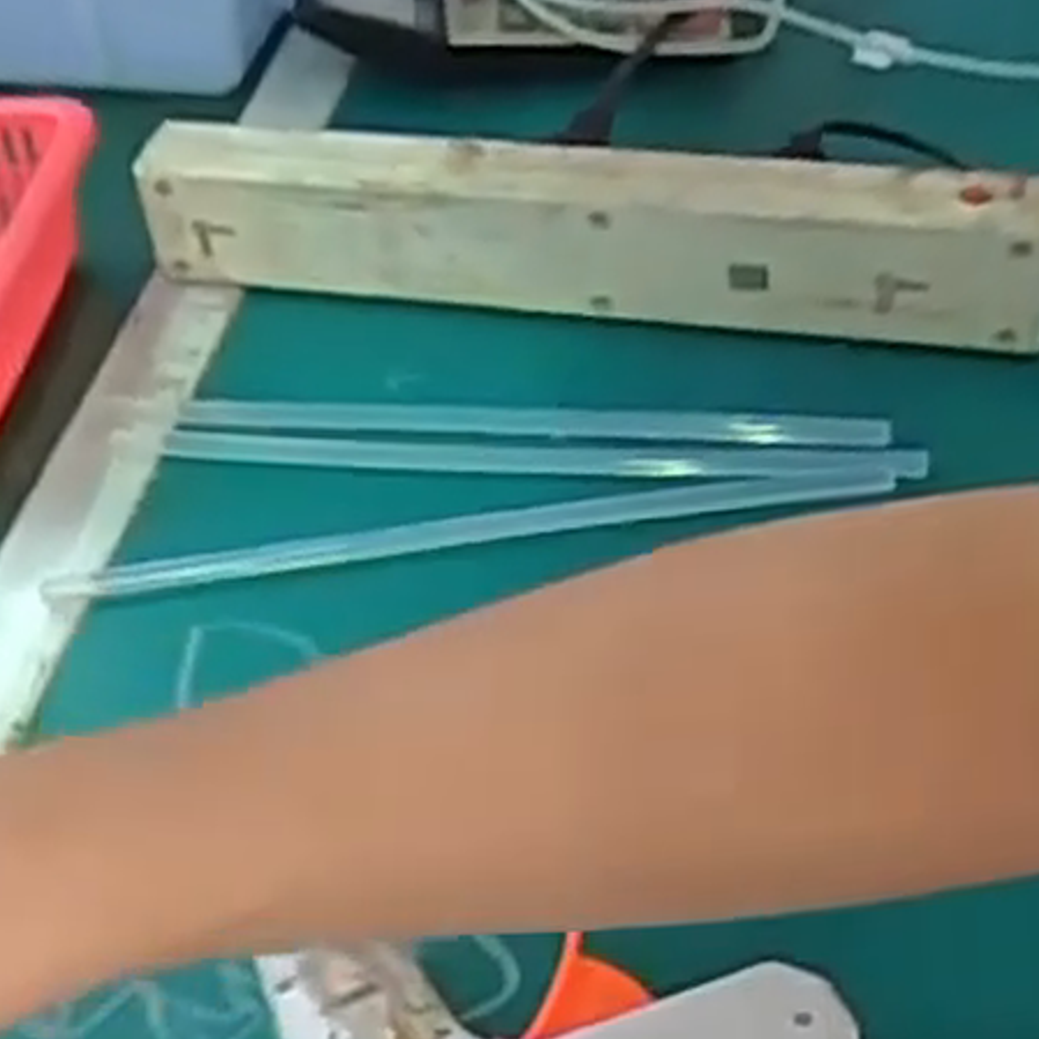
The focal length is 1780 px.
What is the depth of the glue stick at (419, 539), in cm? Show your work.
Endpoints: (45, 587), (894, 474)
True size ≈ 27.0 cm
Size in pixels = √((894 − 45)² + (587 − 474)²) = 856 px
Depth = focal length × true size / size in pixels = 1780 × 27.0 / 856 = 56.1 cm
